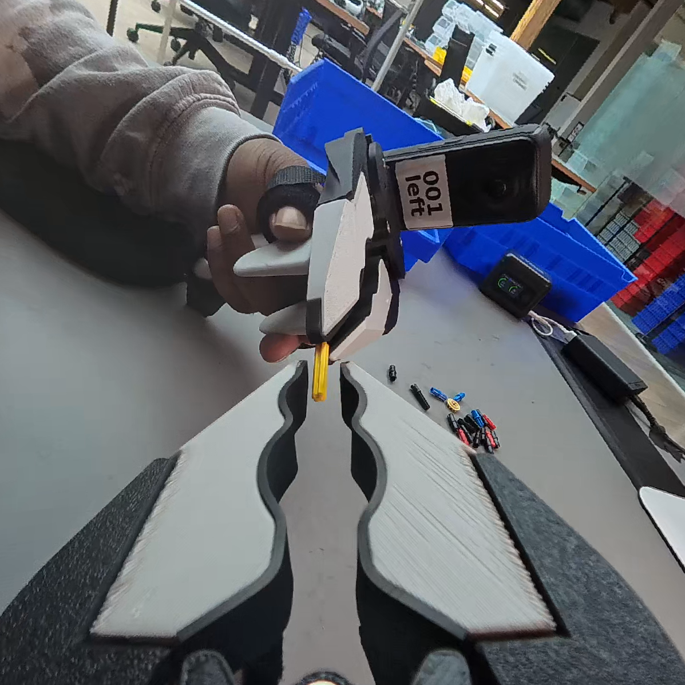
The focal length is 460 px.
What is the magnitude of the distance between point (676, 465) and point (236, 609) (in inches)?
25.59

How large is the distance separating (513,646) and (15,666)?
0.07 meters

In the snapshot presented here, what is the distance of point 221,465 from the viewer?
3.53 inches

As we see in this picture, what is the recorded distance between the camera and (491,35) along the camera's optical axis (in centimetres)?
431.2

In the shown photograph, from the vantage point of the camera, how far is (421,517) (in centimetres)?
7.8

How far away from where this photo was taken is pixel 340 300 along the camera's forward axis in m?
0.17

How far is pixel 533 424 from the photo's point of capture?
17.22 inches

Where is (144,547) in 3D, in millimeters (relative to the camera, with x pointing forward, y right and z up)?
(70, -32, -34)

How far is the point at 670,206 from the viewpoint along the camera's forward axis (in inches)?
188.42

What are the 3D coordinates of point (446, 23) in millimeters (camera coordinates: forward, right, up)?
(5206, 1016, 3079)

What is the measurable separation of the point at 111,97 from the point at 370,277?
20.4 centimetres

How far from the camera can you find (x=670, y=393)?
12.072 ft

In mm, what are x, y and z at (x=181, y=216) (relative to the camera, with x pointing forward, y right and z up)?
(327, -110, 81)

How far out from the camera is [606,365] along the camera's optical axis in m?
0.61

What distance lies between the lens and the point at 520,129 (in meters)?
0.25
